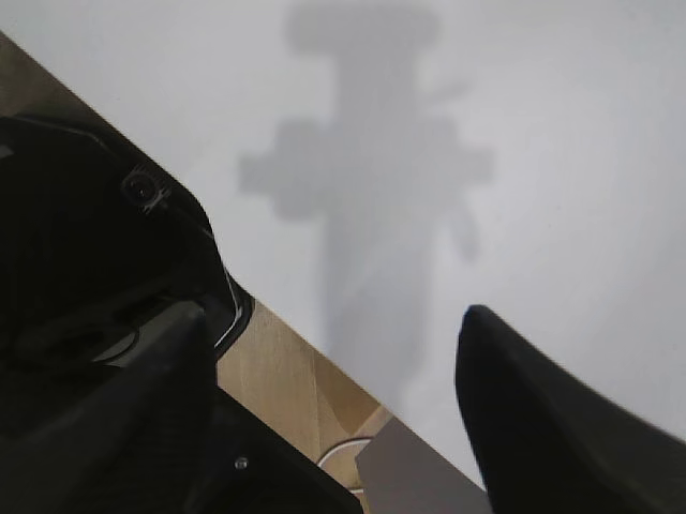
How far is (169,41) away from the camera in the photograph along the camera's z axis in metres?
0.30

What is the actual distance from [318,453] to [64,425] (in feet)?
3.35

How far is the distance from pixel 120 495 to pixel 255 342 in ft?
3.15

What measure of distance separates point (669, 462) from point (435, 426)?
28.0 centimetres

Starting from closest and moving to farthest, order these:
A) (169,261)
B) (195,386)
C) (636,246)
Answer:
(195,386), (636,246), (169,261)

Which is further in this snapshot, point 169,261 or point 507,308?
point 169,261

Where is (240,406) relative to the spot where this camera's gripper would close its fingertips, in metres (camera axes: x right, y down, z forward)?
(-0.058, 0.071, 0.180)

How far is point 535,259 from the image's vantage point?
1.083 feet

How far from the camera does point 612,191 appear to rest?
13.11 inches

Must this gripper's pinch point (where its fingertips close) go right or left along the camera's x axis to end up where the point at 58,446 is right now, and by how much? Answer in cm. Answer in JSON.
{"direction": "left", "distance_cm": 3.7}

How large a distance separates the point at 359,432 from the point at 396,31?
86.5cm

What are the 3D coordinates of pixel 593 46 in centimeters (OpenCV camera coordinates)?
(15.3, -11.8, 32.7)

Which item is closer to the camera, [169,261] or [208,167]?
[208,167]

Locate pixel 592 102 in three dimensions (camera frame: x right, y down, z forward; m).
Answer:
(0.153, -0.084, 0.329)

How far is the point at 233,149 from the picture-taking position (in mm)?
311

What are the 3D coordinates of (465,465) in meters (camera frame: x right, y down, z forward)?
(0.075, 0.143, 0.331)

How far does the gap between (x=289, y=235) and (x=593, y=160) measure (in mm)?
195

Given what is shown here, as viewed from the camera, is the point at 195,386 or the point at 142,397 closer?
the point at 142,397

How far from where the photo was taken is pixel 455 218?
324 mm

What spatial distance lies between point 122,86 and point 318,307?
6.76 inches

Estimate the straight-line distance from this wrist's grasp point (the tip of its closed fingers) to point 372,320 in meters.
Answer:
0.20

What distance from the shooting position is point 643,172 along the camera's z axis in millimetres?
334

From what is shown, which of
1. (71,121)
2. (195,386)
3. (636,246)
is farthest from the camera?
(71,121)

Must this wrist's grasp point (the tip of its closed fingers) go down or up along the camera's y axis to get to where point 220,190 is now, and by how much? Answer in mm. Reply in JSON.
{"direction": "up", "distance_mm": 53}

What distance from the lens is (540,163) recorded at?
1.076ft

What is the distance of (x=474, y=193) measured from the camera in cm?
32.5

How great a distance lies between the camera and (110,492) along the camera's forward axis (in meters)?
0.07
